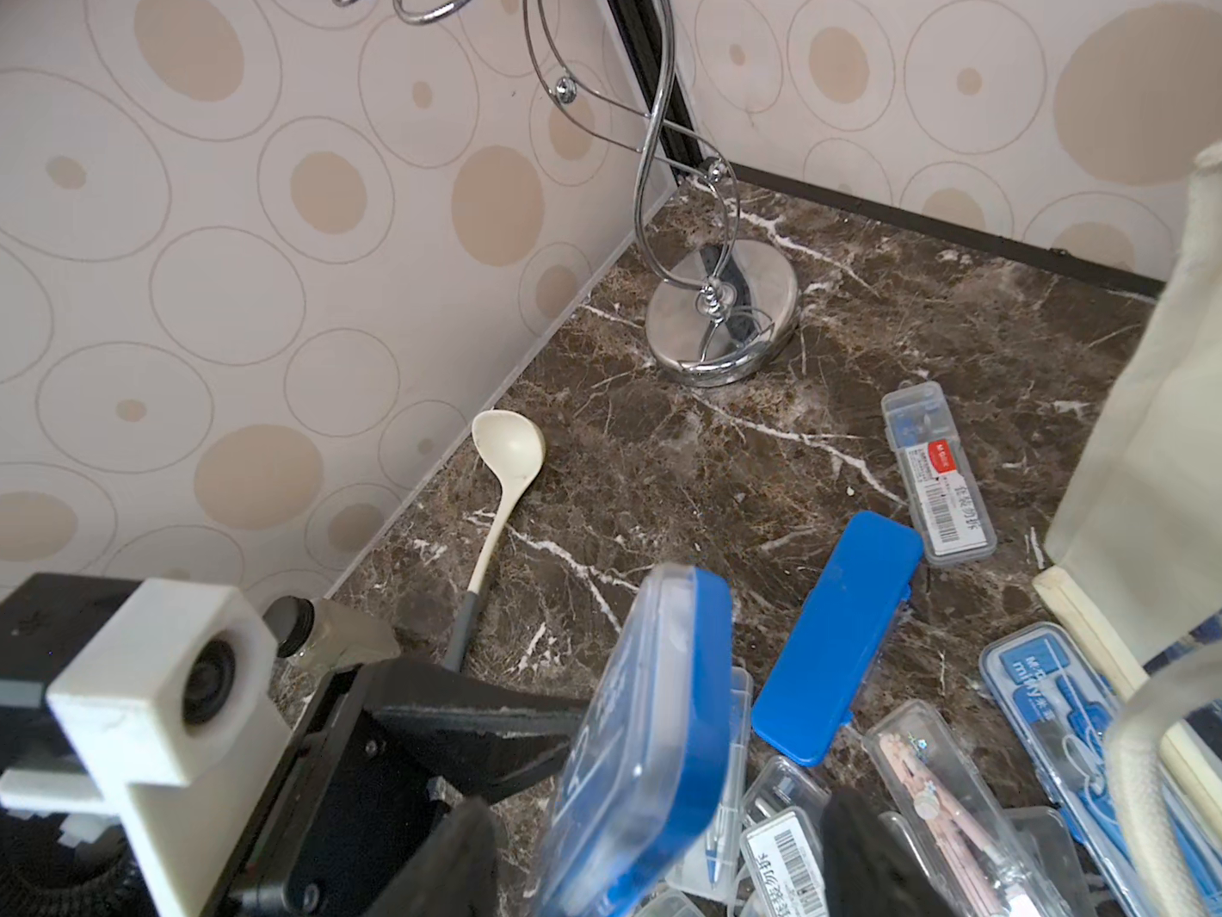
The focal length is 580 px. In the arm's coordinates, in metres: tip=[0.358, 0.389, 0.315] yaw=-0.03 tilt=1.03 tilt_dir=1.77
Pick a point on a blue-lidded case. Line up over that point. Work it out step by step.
Blue-lidded case: at (644, 772)
Going straight down, the gripper lands at: (659, 823)
Error right in the image ≈ 0.001 m
Error up in the image ≈ 0.006 m
Image right, in the arm's axes = (cos(yaw), sin(yaw)) = (cos(-0.03), sin(-0.03)) = (1.000, -0.030)
Image up, in the arm's axes = (-sin(yaw), cos(yaw)) = (0.030, 1.000)
Move = error right × image right + error up × image up = 0.001 × (1.000, -0.030) + 0.006 × (0.030, 1.000) = (0.001, 0.006) m
Goal = tip + move = (0.358, 0.389) + (0.001, 0.006) = (0.359, 0.395) m
Length of the move = √(0.001² + 0.006²) = 0.006 m
Lined up already (within 0.02 m)? 0.006 < 0.02, so yes
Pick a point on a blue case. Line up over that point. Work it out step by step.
Blue case: at (850, 608)
Going straight down, the gripper lands at: (659, 823)
Error right in the image ≈ 0.025 m
Error up in the image ≈ 0.126 m
Image right, in the arm's axes = (cos(yaw), sin(yaw)) = (cos(-0.03), sin(-0.03)) = (1.000, -0.030)
Image up, in the arm's axes = (-sin(yaw), cos(yaw)) = (0.030, 1.000)
Move = error right × image right + error up × image up = 0.025 × (1.000, -0.030) + 0.126 × (0.030, 1.000) = (0.029, 0.125) m
Goal = tip + move = (0.358, 0.389) + (0.029, 0.125) = (0.387, 0.514) m
Length of the move = √(0.029² + 0.125²) = 0.128 m
Lined up already (within 0.02 m)? 0.128 ≥ 0.02, so no
